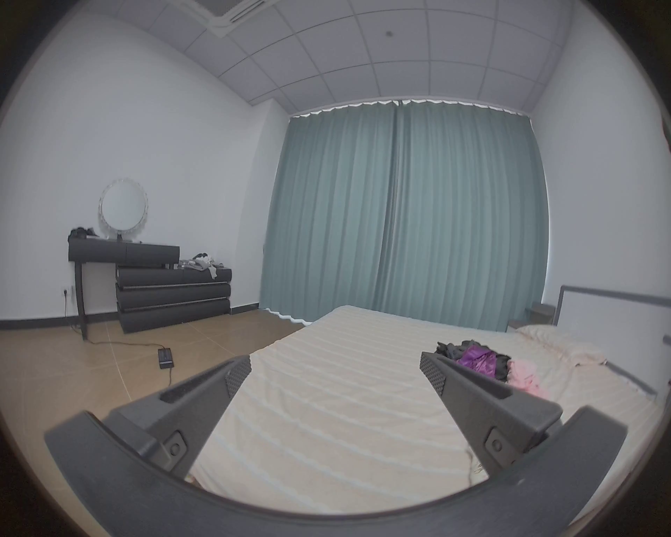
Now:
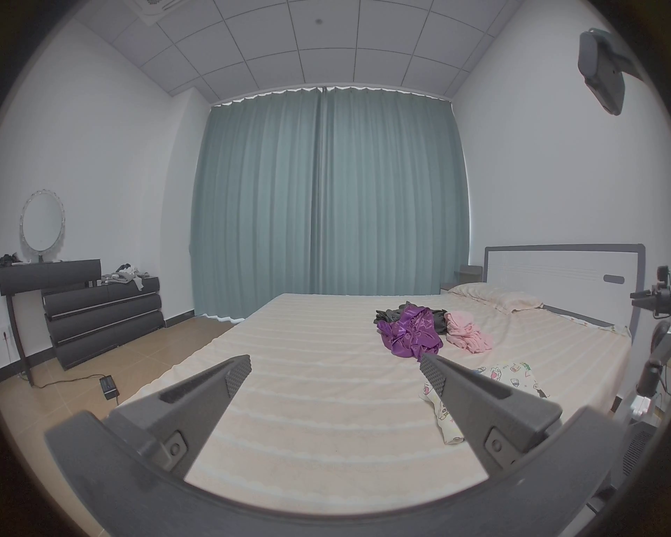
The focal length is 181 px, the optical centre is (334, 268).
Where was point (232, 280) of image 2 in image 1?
[299, 283]
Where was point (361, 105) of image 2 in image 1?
[438, 119]
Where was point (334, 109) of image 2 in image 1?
[411, 123]
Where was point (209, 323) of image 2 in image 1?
[271, 318]
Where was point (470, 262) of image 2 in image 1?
[543, 300]
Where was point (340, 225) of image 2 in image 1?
[411, 244]
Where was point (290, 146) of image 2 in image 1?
[367, 159]
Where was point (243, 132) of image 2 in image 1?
[320, 144]
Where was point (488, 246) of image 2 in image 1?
[564, 285]
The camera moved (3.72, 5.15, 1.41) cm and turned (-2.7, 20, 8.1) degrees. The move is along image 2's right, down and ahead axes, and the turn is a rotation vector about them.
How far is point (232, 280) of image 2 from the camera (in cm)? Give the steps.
Match in image 1: (299, 283)
Lens distortion: too large to triangulate
Depth by eye ≈ 189.8 cm
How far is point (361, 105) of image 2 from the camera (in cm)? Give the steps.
Match in image 1: (438, 119)
Lens distortion: too large to triangulate
Depth by eye ≈ 171.3 cm
